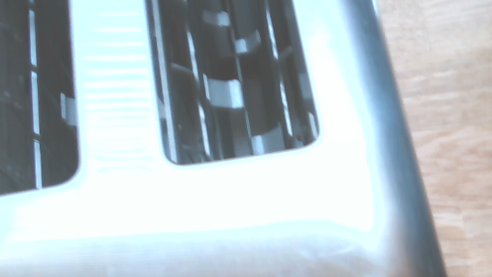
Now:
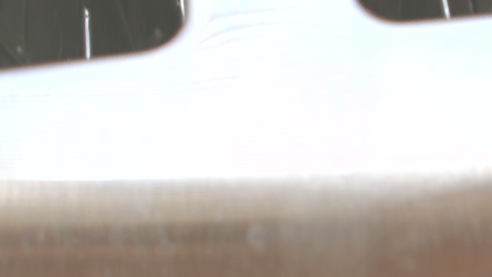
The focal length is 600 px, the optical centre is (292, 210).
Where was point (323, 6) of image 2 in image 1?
[148, 159]
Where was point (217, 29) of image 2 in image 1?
[95, 173]
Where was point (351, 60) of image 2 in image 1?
[160, 185]
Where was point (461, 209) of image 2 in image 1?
[208, 254]
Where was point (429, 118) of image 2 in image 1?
[195, 212]
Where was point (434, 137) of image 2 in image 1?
[197, 221]
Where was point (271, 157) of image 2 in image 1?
[119, 234]
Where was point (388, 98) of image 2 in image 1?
[176, 203]
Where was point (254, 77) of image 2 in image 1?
[112, 196]
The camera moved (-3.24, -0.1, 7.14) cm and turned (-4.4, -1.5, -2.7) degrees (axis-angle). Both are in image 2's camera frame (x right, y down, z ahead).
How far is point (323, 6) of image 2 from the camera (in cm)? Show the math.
Same point in image 1: (148, 159)
Lens distortion: small
With the camera's turn undone = (148, 159) rotated by (4.4, 1.5, 2.7) degrees = (167, 106)
Parallax in x = 167 - 323 = -156 px
Pixels from centre = 167 - 292 = -125 px
Depth = (focal length * move right - pixels from centre * move ahead) / parallax = (600 * (-3.24) - (-125) * 7.14) / (-156) = (-1944 - (-892.5)) / (-156) = -1051.5 / (-156) = 6.7 cm
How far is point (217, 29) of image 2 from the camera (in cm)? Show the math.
Same point in image 1: (95, 173)
Lens distortion: small
With the camera's turn undone = (95, 173) rotated by (4.4, 1.5, 2.7) degrees = (114, 118)
Parallax in x = 114 - 217 = -103 px
Pixels from centre = 114 - 292 = -178 px
Depth = (focal length * move right - pixels from centre * move ahead) / parallax = (600 * (-3.24) - (-178) * 7.14) / (-103) = (-1944 - (-1270.92)) / (-103) = -673.08 / (-103) = 6.5 cm
